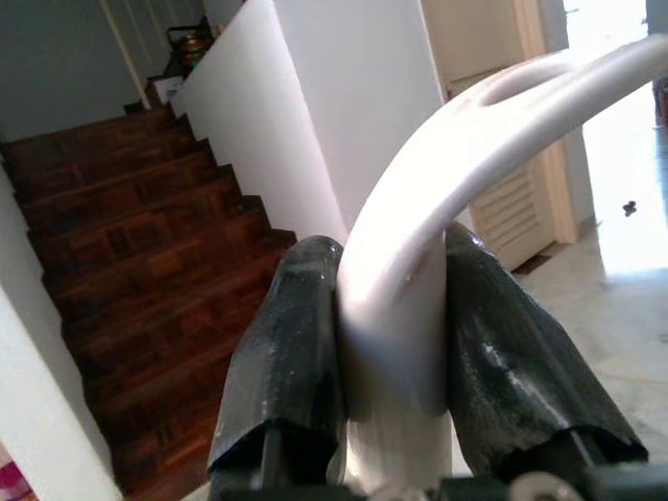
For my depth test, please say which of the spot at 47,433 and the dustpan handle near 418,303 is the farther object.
spot at 47,433
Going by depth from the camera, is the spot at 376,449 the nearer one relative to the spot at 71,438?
Yes.
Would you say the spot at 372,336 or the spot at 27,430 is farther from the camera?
spot at 27,430
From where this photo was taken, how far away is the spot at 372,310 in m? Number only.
0.064
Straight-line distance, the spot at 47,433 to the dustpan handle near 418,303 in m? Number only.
1.130
